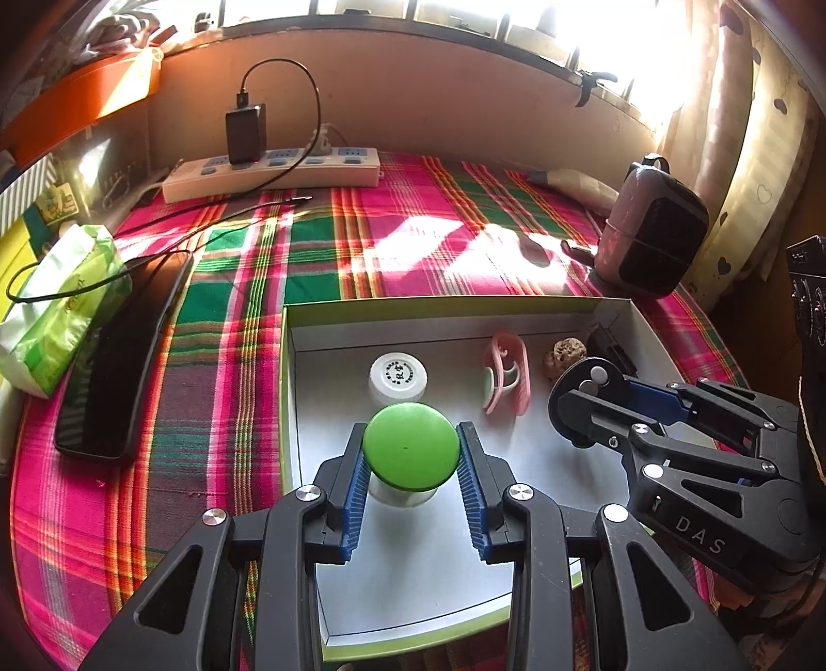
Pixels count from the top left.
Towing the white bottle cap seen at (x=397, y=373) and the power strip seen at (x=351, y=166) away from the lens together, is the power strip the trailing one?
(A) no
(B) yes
(A) no
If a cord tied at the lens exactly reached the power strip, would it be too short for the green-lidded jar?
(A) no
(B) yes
(A) no
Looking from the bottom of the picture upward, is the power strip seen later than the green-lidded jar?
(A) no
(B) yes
(B) yes
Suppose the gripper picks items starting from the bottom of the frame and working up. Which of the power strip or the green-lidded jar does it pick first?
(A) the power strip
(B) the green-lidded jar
(B) the green-lidded jar
